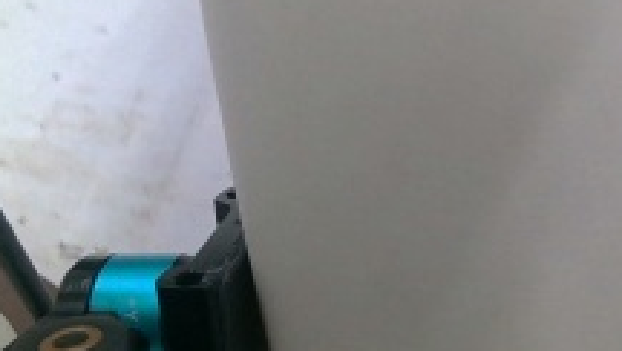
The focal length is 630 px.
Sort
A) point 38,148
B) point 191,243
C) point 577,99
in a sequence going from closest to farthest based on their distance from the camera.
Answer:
point 577,99 < point 191,243 < point 38,148

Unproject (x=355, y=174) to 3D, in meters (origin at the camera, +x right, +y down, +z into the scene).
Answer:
(0.005, 0.000, 0.062)

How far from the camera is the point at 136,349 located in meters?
0.073

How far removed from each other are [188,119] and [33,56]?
0.069 m

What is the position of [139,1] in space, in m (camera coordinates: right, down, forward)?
(-0.076, -0.078, 0.305)

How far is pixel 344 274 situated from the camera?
6.6 cm

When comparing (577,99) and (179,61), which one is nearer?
(577,99)

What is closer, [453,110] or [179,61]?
[453,110]

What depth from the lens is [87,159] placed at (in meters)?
0.247

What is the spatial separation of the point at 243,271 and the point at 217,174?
6.68 inches

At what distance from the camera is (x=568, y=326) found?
0.197ft

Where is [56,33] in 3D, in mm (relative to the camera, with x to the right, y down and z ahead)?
(-105, -59, 286)

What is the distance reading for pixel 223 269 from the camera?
7.8 centimetres

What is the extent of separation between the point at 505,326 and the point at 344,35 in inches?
1.29

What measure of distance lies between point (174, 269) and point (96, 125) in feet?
0.630

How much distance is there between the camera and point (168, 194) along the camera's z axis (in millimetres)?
240

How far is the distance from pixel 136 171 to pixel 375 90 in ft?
0.655

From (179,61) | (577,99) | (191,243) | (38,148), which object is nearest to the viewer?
(577,99)

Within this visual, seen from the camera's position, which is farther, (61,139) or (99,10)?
(99,10)

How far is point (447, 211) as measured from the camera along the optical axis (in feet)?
0.195

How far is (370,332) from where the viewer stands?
0.218ft

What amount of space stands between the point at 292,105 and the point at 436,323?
0.087 feet

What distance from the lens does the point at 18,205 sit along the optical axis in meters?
0.233
